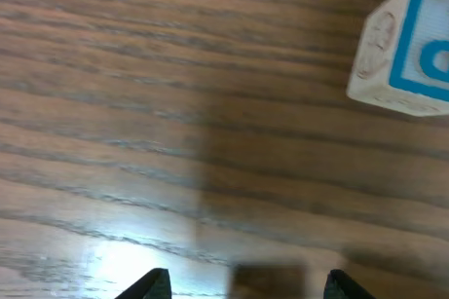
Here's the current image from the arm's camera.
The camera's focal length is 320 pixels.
**Question:** From the tips of the fingers, how far forward along the approach axis is the cube at (433, 39)? (Unit: inches)
**Answer:** About 0.8 in.

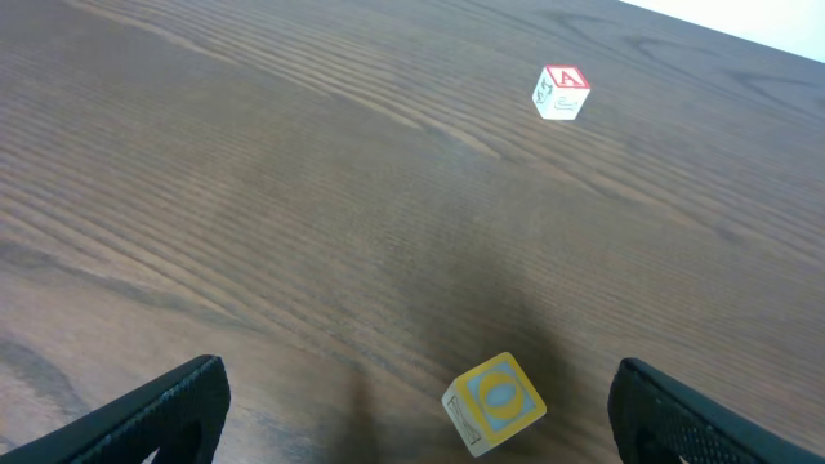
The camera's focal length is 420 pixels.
**Question:** From the tips of the fingers, how far forward along the approach axis is the cube at (491, 400)? (Unit: inches)
**Answer:** About 2.1 in.

